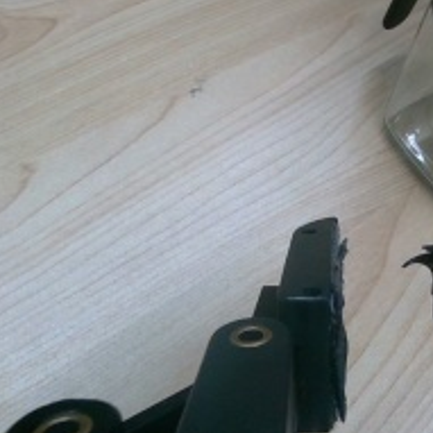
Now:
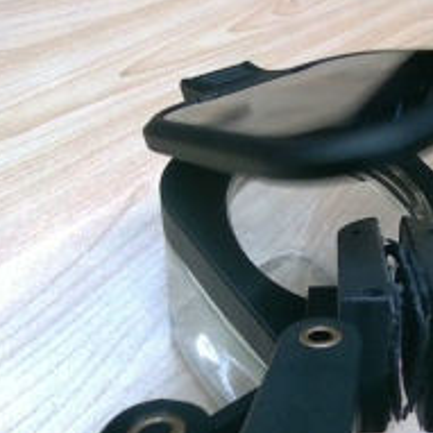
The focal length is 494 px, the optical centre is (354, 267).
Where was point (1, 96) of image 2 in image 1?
out of view
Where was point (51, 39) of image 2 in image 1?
out of view
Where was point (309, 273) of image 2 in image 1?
out of view
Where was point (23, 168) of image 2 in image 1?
out of view
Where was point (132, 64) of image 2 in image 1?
out of view
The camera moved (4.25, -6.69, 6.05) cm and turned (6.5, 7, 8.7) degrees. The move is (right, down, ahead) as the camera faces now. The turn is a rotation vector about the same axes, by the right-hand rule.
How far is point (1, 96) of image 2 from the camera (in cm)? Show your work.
Match in image 1: out of view, so can't triangulate
Estimated depth ≈ 22.3 cm
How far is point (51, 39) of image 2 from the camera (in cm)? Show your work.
Match in image 1: out of view, so can't triangulate
Estimated depth ≈ 25.1 cm
